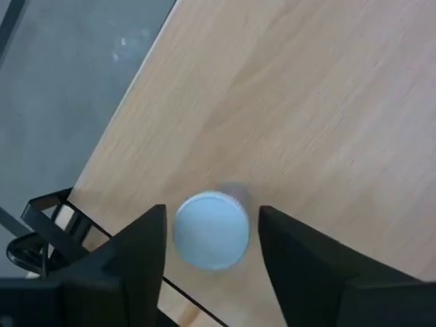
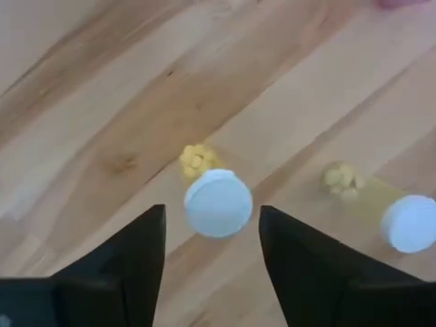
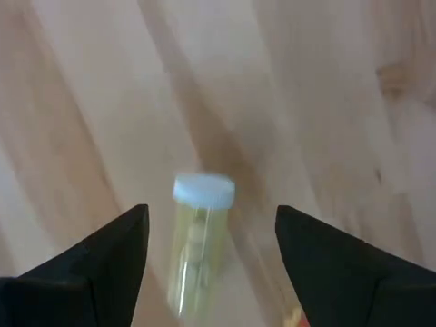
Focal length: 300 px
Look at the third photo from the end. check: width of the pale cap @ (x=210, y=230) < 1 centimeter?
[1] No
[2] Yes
1
